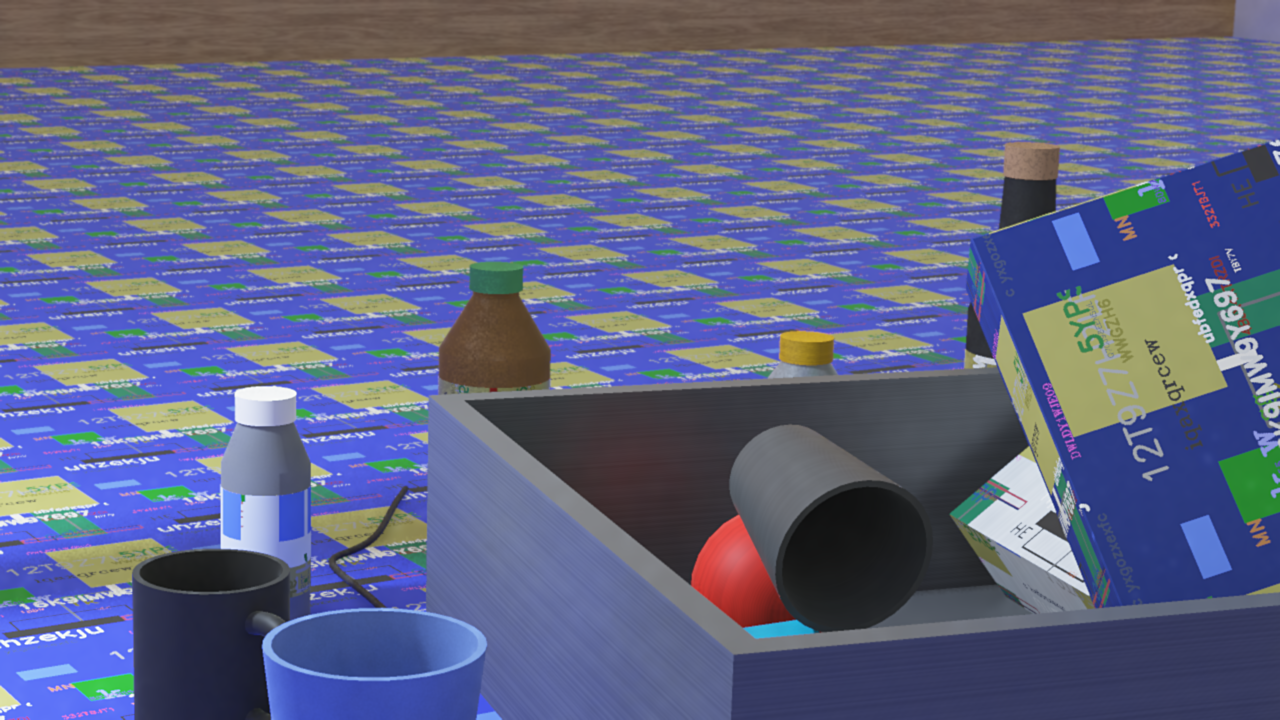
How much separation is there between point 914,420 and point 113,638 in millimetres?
423

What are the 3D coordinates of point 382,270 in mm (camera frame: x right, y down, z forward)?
(-233, -81, 2212)

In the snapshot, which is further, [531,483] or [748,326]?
[748,326]

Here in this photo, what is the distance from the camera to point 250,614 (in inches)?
40.58

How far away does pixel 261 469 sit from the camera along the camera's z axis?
120.2 cm

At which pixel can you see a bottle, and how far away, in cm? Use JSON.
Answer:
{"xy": [269, 487], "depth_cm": 120.4}

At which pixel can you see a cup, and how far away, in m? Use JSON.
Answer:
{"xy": [837, 540], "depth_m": 1.080}

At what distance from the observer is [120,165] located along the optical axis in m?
2.828

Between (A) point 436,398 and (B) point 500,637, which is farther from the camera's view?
(A) point 436,398

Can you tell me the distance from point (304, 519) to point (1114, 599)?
41.5cm

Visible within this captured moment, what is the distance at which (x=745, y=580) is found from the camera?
1.133 meters

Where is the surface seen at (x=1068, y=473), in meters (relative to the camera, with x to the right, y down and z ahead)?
(0.182, 0.048, 1.040)

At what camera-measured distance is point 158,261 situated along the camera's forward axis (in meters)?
2.222

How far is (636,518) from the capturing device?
123.9 centimetres

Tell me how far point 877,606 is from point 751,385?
0.227 meters

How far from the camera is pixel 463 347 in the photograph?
1350 mm

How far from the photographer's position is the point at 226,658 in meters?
1.030

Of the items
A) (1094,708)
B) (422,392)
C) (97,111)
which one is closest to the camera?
(1094,708)

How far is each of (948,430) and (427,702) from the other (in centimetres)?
50.2
